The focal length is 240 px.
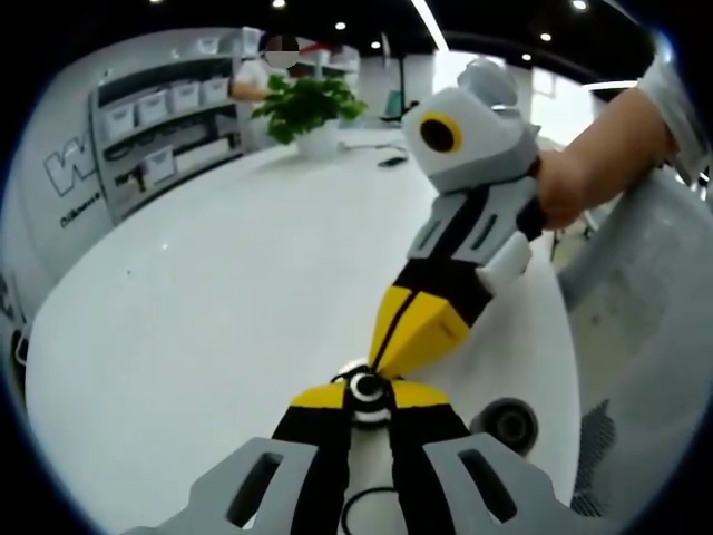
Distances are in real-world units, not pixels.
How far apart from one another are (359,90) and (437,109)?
4647 millimetres

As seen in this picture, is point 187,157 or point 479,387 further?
point 187,157

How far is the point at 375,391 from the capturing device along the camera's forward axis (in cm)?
11.9

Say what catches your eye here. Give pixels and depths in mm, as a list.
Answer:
- small metal wheel (367, 388): 121 mm

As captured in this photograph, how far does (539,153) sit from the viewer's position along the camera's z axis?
4.65 inches

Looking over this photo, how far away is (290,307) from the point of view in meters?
0.196

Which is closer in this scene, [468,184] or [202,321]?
[468,184]

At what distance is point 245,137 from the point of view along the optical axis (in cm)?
183.7

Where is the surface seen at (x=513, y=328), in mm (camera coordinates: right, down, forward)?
(124, 45, 166)

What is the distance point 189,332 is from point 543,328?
317mm

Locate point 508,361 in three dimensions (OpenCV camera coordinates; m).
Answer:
(0.107, 0.065, 0.143)

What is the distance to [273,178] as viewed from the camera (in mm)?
544

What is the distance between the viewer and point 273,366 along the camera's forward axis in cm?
15.1

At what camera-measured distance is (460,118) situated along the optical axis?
0.102 m

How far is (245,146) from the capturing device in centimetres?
192.9

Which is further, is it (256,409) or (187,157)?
(187,157)

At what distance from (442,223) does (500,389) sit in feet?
0.394

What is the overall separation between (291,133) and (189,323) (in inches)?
25.32
